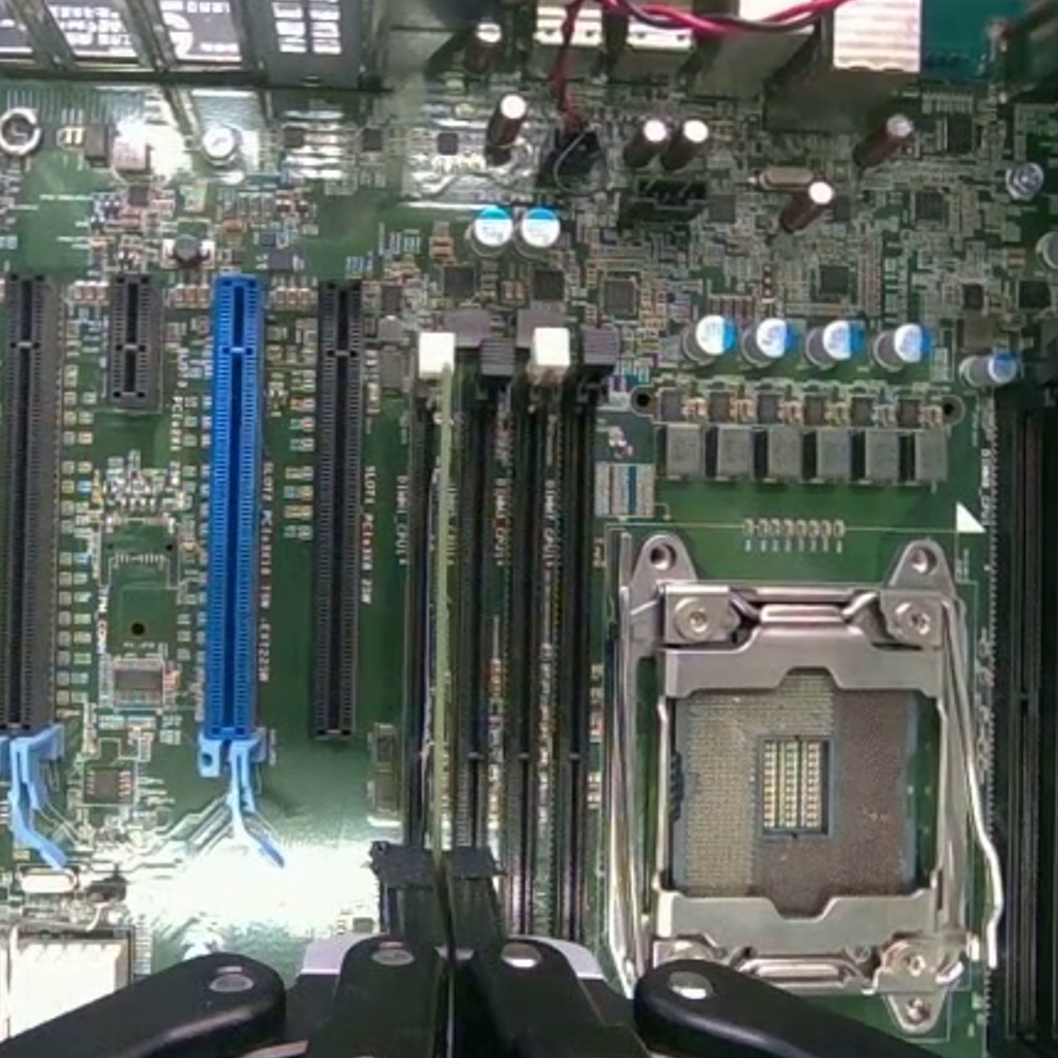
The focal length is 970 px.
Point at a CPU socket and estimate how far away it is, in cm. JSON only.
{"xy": [797, 824], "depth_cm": 20.0}
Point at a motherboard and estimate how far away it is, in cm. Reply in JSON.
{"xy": [233, 492], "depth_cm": 19.3}
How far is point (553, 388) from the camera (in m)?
0.19
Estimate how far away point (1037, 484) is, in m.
0.20
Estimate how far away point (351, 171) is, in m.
0.20
